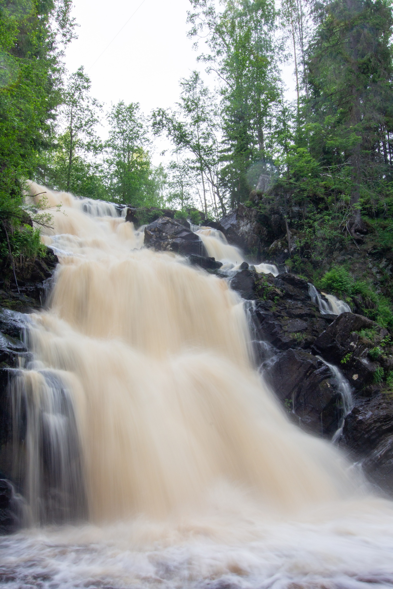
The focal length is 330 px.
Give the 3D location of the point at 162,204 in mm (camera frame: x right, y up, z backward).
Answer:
(-3909, 10247, -37688)

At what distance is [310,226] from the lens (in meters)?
14.6

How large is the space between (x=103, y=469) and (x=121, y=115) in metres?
27.4

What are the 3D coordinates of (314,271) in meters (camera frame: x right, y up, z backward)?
(4.78, 0.93, -13.42)

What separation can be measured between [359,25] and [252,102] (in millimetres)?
7079

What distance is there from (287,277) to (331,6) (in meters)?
12.6

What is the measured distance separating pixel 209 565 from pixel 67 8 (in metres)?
27.9

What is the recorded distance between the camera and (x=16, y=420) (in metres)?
4.61

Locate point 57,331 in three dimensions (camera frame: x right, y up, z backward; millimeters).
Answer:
(-2911, -773, -6953)

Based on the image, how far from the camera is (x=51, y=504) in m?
4.50

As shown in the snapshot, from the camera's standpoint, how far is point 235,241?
1666cm

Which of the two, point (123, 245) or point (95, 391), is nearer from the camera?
point (95, 391)

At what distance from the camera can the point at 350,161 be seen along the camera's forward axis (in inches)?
547

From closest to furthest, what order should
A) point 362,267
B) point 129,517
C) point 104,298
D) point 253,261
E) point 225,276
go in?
point 129,517 < point 104,298 < point 225,276 < point 362,267 < point 253,261

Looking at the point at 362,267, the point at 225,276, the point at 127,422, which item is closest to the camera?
the point at 127,422

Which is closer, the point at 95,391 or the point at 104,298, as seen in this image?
the point at 95,391

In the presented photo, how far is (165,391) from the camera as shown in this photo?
646 cm

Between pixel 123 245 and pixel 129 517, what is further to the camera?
pixel 123 245

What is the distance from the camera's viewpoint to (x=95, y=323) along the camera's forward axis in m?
8.23

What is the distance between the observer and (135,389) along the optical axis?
20.2ft

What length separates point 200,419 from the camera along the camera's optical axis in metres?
6.19

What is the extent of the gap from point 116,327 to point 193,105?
19.0 meters

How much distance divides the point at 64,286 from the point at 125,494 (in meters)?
5.48
